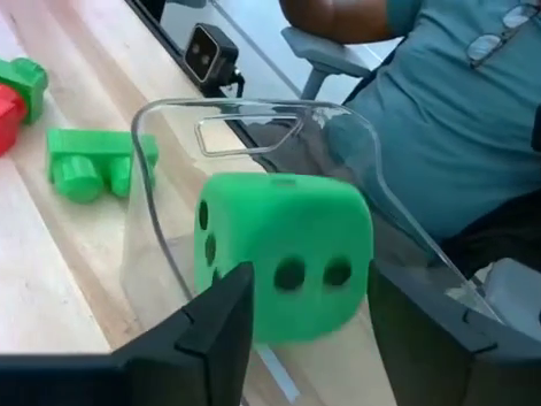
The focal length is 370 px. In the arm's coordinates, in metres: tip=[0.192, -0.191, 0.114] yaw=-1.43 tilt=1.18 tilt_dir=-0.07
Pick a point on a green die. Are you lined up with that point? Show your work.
Green die: pixel (288, 259)
Going straight down, the gripper lands at: (189, 403)
Gap right in the picture ≈ 0.004 m
Gap up in the picture ≈ 0.023 m
Picture right, in the arm's axes = (cos(yaw), sin(yaw)) = (cos(-1.43), sin(-1.43)) = (0.140, -0.990)
Picture up, in the arm's axes = (-sin(yaw), cos(yaw)) = (0.990, 0.140)
Move = gap right * picture right + gap up * picture up = 0.004 * (0.140, -0.990) + 0.023 * (0.990, 0.140) = (0.023, -0.001) m
New position = tip + move = (0.192, -0.191) + (0.023, -0.001) = (0.215, -0.192) m
Length of the move = sqrt(0.023^2 + (-0.001)^2) = 0.023 m
Lined up (within 0.02 m)? 0.023 >= 0.02, so no
